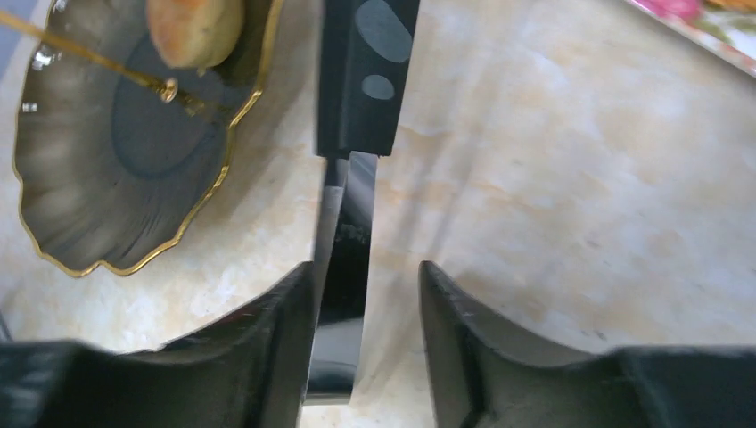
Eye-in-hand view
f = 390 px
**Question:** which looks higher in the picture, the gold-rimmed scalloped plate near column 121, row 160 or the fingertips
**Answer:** The gold-rimmed scalloped plate near column 121, row 160 is higher in the picture.

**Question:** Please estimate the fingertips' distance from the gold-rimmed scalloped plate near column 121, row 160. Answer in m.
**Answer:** Around 0.220m to the gold-rimmed scalloped plate near column 121, row 160.

